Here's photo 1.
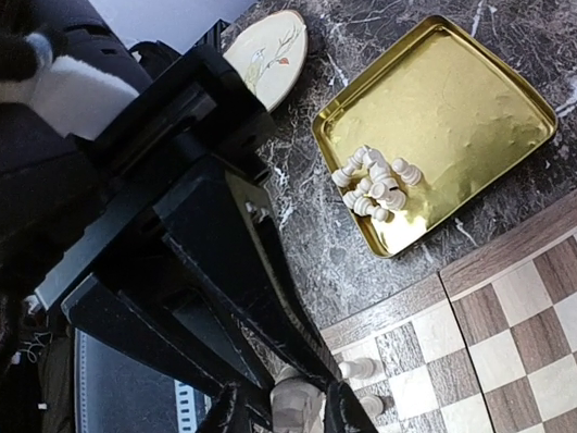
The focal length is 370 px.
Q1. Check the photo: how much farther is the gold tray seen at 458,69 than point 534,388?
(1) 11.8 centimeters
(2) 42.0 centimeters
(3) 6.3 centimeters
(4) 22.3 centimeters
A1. 1

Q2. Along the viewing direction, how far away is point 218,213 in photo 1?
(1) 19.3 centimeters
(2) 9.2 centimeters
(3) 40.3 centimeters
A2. 2

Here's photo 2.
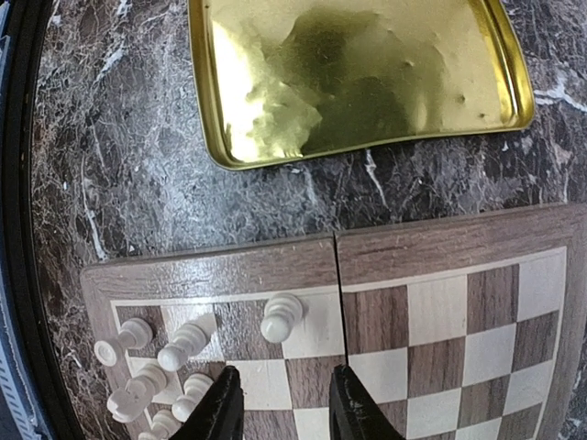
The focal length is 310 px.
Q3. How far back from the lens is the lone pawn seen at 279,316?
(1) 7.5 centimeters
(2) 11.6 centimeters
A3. 2

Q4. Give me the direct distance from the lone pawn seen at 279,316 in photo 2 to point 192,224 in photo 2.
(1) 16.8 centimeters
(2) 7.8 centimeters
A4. 2

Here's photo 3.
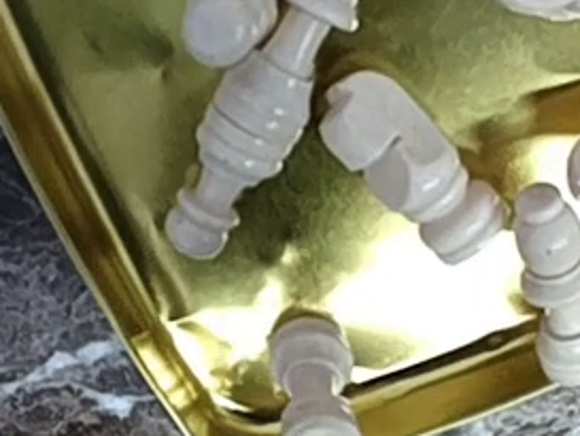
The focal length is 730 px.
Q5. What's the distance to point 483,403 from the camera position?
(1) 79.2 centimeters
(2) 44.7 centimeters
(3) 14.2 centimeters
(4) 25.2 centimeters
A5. 3

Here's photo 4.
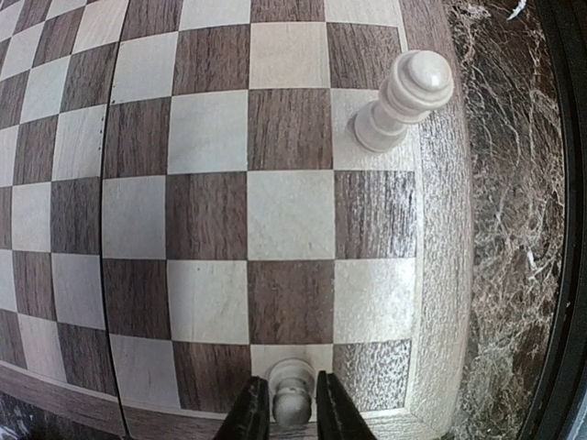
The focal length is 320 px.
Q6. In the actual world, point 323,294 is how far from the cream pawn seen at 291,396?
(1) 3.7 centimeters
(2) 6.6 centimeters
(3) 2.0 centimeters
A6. 1

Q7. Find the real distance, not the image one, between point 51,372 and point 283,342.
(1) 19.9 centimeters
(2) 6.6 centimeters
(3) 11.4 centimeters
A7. 3

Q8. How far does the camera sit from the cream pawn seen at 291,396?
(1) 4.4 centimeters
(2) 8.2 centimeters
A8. 2

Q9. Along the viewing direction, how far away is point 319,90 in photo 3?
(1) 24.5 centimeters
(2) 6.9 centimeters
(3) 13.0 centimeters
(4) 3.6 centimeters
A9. 3

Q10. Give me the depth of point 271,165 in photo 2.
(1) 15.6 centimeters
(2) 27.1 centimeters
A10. 1

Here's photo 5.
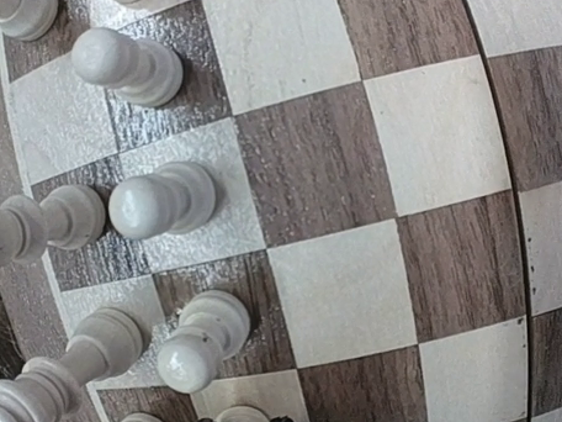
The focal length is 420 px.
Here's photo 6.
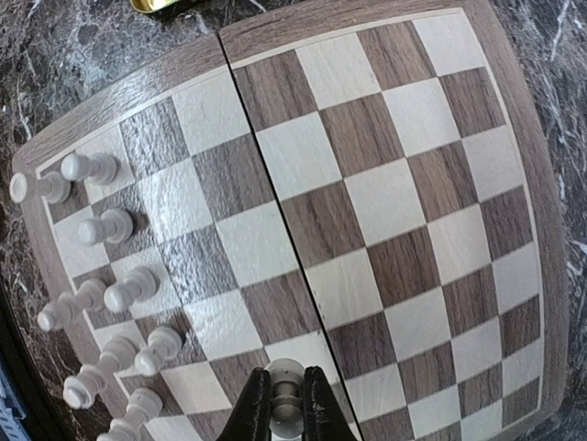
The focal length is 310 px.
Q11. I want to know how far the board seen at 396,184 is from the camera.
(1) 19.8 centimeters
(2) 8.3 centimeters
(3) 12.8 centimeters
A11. 3

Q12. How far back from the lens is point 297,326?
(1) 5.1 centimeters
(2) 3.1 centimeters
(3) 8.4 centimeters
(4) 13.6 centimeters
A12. 4

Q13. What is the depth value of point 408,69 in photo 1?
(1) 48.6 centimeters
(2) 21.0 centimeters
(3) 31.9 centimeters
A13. 3

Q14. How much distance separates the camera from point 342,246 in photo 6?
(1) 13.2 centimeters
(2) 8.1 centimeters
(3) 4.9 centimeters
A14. 1

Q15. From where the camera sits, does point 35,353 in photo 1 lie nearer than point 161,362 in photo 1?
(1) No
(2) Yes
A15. 1

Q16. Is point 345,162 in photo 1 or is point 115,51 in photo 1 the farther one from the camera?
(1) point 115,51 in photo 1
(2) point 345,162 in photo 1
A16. 2

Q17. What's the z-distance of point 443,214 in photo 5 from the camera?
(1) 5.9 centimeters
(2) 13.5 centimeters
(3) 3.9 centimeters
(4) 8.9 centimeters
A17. 4

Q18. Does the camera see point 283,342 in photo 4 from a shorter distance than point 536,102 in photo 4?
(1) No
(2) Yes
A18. 2

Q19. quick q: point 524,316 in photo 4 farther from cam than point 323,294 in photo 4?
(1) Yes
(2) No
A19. 1

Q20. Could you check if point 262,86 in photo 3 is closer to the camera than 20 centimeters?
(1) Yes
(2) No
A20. 1

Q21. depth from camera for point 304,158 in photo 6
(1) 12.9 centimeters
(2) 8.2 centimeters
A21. 1

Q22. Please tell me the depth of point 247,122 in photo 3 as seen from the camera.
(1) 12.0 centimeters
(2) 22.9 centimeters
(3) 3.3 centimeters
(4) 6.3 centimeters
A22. 1

